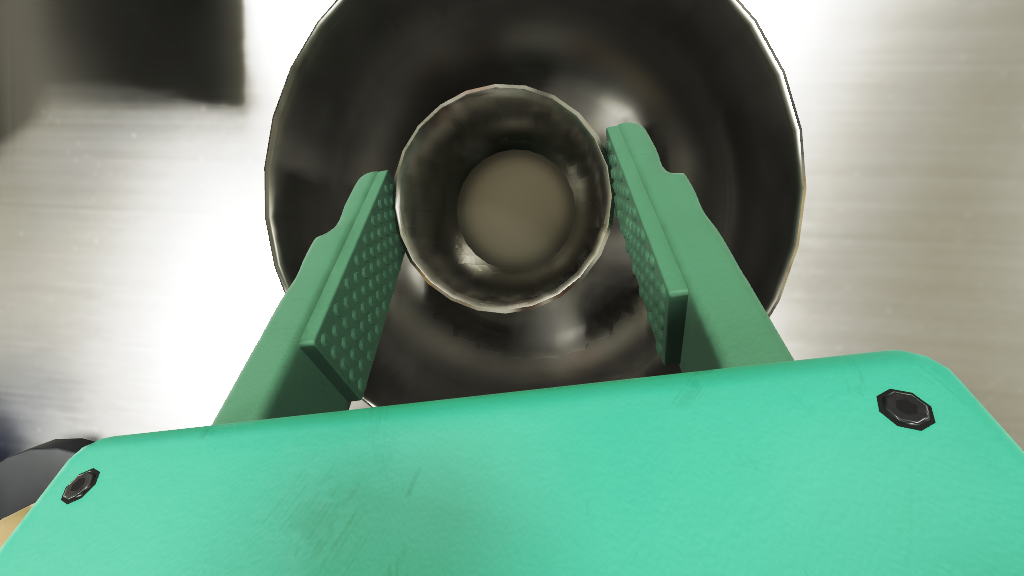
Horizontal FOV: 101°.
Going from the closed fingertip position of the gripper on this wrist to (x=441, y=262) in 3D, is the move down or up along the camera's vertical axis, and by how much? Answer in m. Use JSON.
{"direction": "down", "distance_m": 0.031}

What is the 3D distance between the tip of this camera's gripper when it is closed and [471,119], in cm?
1.8

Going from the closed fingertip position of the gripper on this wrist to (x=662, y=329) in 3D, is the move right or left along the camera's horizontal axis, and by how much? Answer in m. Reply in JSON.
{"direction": "right", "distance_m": 0.033}

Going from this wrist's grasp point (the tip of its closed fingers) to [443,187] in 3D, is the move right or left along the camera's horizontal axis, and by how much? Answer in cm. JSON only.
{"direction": "left", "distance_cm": 2.2}

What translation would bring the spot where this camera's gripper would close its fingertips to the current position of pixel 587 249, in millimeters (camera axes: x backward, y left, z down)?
(8, -27, 27)

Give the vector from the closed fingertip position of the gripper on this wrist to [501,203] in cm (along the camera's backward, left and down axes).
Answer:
(-2.6, 0.1, 0.6)

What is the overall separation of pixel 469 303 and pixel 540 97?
0.06 metres

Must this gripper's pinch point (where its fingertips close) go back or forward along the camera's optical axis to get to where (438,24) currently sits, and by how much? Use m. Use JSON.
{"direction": "forward", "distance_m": 0.043}

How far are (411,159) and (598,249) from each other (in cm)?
6.4

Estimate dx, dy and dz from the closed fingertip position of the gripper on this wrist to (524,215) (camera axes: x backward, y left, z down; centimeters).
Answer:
(-2.5, -0.8, 1.1)

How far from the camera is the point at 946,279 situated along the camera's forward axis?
0.656 ft

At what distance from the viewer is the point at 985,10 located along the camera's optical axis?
18.6 centimetres

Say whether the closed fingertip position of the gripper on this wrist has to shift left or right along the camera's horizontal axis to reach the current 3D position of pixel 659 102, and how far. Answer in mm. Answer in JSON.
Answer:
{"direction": "right", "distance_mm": 69}

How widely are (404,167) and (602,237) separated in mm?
64

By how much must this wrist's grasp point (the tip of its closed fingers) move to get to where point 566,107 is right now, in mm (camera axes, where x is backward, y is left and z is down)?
(19, -19, -13)

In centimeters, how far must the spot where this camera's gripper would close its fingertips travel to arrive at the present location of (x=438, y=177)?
2.4

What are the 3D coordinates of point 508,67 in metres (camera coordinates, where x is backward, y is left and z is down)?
(-0.203, 0.002, -0.105)

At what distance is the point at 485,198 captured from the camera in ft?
0.55

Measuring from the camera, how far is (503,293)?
0.465ft

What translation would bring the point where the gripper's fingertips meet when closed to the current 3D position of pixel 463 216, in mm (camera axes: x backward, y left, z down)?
(-28, 16, 11)
